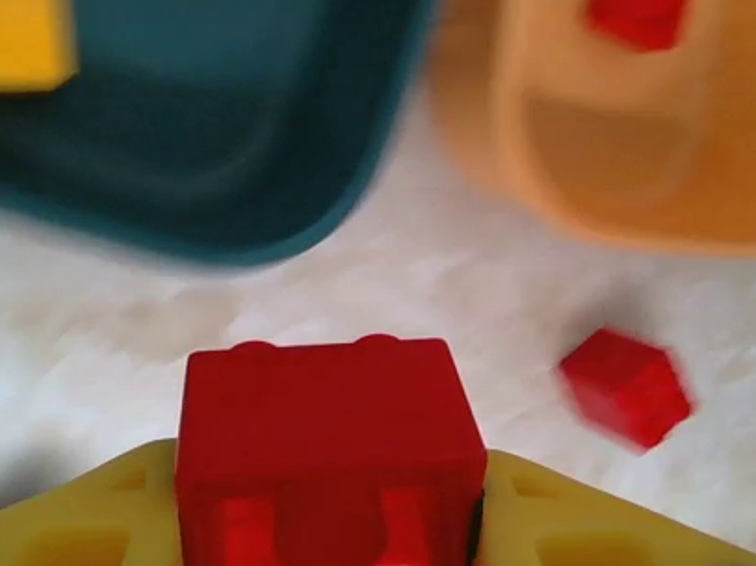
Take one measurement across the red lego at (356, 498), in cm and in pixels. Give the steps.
Actual span ≈ 3.0 cm
Endpoints: (177, 498), (480, 498)
Span in pixels = 480 - 177 = 303 px
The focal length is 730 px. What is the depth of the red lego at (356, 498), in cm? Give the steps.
Distance from the camera = focal length · actual span / span in pixels = 730 · 3.0 / 303 = 7.2 cm
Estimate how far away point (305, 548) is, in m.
0.073
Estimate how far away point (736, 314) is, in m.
0.353
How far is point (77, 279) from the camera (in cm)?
24.0
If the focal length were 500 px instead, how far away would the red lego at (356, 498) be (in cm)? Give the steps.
Distance from the camera = focal length · actual span / span in pixels = 500 · 3.0 / 303 = 5.0 cm
